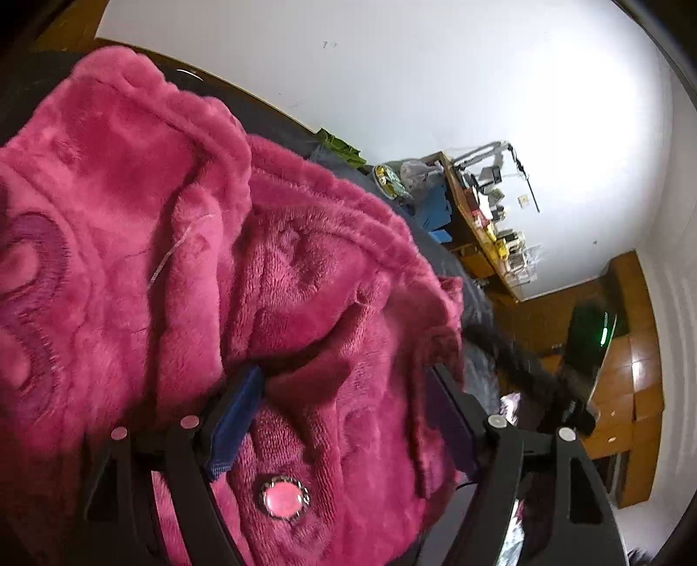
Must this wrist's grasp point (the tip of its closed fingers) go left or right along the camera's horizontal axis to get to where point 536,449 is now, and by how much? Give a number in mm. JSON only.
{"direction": "right", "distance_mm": 62}

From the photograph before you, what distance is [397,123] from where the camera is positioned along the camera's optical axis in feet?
4.020

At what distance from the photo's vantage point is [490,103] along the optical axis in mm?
997

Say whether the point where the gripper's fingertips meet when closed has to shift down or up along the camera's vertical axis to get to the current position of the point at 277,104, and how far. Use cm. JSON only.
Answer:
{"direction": "up", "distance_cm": 102.6}

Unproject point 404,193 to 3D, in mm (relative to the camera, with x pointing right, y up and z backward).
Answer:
(353, 600, -1484)

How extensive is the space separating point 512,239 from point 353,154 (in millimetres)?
1518

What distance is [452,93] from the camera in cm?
99.2

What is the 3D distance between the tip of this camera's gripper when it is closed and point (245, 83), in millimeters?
1457

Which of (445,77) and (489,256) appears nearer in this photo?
(445,77)

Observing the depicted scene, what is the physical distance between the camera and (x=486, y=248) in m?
1.494

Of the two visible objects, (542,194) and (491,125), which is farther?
(542,194)

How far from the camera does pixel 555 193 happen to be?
150.7cm

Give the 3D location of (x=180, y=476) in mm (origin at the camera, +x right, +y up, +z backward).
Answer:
(-42, -47, -47)

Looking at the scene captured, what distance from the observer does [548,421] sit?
0.592ft

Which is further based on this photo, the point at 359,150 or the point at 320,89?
the point at 359,150

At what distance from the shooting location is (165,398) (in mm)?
81

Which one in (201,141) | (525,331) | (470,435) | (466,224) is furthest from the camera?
(525,331)

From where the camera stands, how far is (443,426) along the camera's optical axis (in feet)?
0.293

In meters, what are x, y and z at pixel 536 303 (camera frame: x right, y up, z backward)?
(2.852, -0.127, -3.262)

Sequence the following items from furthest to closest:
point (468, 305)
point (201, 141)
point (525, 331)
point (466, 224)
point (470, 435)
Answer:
point (525, 331), point (466, 224), point (468, 305), point (201, 141), point (470, 435)

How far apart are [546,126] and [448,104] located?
26.05 inches

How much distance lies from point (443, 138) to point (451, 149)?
10.3 cm

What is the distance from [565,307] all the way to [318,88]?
157.91 inches

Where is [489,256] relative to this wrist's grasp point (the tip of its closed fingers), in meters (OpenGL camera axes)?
(0.933, 0.282, -1.408)

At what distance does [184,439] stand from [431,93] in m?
1.501

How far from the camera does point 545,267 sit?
102.95 inches

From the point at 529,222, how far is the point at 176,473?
8.512 feet
